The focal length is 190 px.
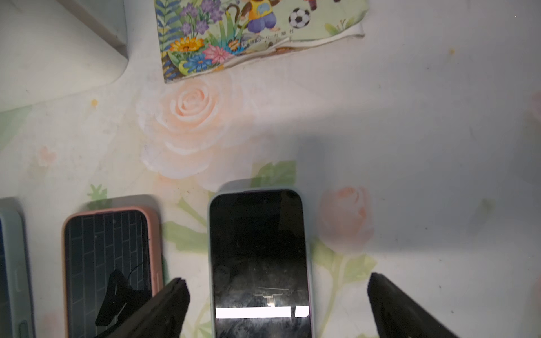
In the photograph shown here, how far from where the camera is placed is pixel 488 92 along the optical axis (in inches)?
5.83

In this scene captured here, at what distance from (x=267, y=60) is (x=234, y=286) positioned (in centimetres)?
17.2

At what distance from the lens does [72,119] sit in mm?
172

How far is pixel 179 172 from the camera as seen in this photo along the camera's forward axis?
0.527 ft

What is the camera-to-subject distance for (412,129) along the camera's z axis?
150 mm

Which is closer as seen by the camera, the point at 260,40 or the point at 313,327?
the point at 313,327

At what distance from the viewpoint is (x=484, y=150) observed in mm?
145

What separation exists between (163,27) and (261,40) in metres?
0.09

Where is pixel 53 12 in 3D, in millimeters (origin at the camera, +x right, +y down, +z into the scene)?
(-132, -91, 114)

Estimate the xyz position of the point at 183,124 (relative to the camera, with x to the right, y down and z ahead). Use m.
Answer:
(-0.077, -0.041, 0.164)

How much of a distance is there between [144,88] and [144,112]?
20 mm

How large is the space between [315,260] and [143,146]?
0.17m

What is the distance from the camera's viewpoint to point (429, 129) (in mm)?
149

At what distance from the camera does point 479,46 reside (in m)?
0.15

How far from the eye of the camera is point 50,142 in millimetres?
171

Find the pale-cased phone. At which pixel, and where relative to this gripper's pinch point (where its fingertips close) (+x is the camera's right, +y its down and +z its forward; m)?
(259, 257), offset (-0.011, 0.006, 0.046)
